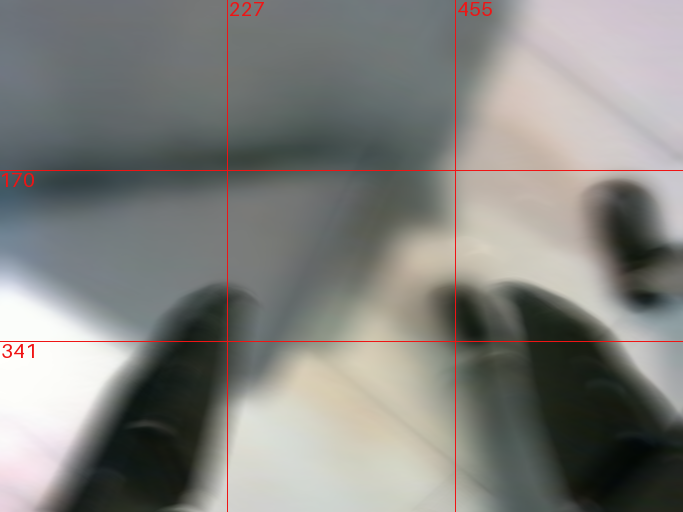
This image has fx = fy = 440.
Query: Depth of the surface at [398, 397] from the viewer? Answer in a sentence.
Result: The depth is 70.8 cm.
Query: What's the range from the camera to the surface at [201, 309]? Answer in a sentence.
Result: I'd say 9.1 cm.
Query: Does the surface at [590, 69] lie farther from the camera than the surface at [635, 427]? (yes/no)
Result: Yes.
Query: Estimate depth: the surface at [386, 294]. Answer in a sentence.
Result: The camera is 68.7 cm from the surface at [386, 294].
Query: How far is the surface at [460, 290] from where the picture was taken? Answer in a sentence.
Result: It's roughly 66.1 cm from the lens.
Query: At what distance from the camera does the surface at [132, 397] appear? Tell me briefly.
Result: 7.2 cm from the camera.
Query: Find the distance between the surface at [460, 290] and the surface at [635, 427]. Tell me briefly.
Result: approx 60.9 cm
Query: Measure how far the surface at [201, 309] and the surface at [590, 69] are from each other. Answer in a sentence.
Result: That's roughly 69.2 cm.
